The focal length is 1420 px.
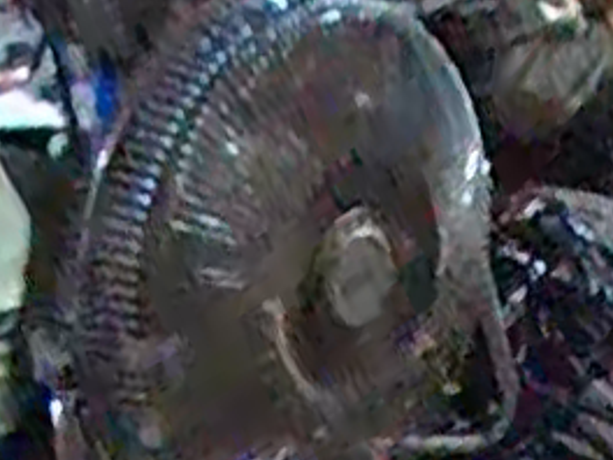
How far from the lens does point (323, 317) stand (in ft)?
3.640

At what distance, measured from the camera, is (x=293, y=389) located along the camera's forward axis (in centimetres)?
114.3

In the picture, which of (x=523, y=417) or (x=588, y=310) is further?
(x=588, y=310)

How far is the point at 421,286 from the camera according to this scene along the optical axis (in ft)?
3.701

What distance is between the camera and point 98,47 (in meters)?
1.815

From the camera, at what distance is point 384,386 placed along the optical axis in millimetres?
1165

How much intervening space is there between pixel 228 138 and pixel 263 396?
0.256m

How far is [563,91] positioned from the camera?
189.4cm

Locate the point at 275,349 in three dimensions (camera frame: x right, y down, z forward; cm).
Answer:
(-2.5, 9.4, 111.4)

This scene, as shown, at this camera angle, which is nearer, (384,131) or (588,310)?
(384,131)

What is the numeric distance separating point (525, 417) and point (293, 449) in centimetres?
20.5

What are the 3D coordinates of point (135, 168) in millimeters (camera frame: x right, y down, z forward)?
(-110, -39, 931)

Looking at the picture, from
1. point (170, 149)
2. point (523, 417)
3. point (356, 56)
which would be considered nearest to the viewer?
point (170, 149)

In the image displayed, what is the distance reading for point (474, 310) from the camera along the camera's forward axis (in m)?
1.166

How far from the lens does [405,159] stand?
1093 mm

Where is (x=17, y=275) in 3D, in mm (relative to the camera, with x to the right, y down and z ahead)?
(-248, 39, 1231)

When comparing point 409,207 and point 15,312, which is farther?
point 15,312

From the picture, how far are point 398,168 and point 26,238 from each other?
354mm

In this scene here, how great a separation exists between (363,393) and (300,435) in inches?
2.45

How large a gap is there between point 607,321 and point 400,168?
34.8 centimetres

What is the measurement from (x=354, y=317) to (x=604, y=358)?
0.975 feet

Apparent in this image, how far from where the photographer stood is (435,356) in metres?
1.170

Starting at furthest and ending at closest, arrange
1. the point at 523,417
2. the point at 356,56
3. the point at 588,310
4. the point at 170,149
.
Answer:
the point at 588,310 → the point at 523,417 → the point at 356,56 → the point at 170,149
